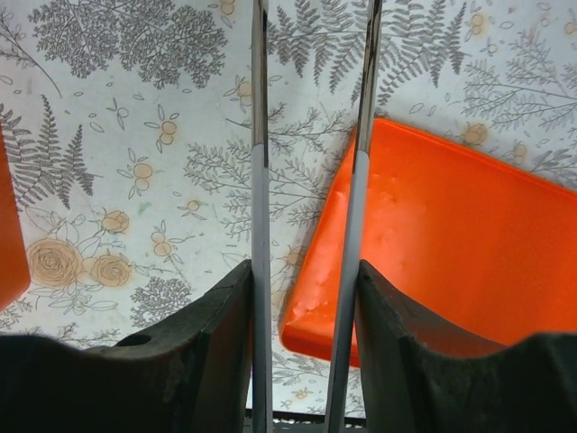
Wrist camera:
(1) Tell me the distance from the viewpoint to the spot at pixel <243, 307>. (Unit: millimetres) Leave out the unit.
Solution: 109
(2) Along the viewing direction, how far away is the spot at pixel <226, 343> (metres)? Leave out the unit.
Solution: 0.086
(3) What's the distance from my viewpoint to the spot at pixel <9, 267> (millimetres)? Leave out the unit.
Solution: 274
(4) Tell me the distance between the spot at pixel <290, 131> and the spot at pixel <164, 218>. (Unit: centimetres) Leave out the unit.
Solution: 11.5
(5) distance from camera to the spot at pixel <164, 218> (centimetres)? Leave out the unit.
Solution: 29.7
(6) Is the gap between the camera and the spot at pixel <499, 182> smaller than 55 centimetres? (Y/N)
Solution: Y.
